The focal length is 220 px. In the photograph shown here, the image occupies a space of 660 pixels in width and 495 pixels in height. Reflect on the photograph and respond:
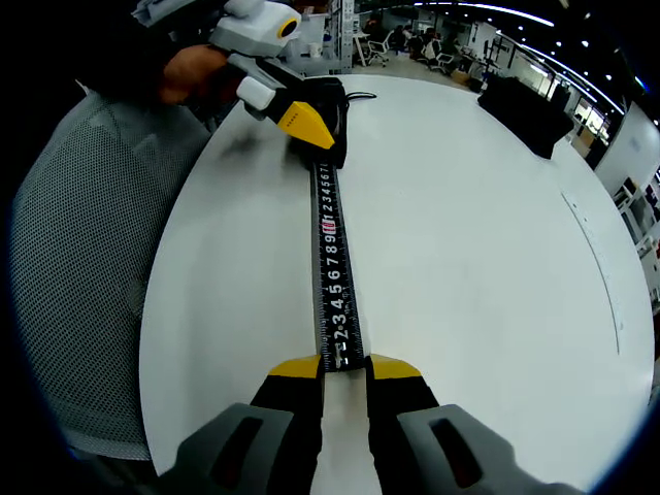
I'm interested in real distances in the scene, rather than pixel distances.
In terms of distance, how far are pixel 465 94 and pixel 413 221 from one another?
560mm

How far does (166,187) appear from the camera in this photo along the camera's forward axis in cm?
20.7

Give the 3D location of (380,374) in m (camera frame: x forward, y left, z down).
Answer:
(0.086, -0.019, 0.054)

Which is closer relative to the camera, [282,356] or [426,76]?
[282,356]

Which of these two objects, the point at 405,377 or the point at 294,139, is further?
the point at 294,139

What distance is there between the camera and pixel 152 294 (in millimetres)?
144

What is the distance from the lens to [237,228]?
17.7 cm

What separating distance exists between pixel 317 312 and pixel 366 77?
55.1cm

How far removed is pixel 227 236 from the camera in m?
0.17

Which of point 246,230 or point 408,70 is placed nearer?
point 246,230

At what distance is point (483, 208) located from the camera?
0.19 metres

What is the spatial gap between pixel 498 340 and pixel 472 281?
0.178 feet

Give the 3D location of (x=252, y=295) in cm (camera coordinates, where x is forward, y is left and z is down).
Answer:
(14.7, 6.2, 3.0)

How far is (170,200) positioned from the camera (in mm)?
214

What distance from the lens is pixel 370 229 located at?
6.86 inches

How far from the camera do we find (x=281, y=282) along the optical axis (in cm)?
15.2

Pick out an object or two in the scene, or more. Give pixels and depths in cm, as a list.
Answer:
- numbered blade (330,268): 14.0 cm
- case (328,101): 16.1 cm

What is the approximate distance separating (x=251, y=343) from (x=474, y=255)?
7.40 inches
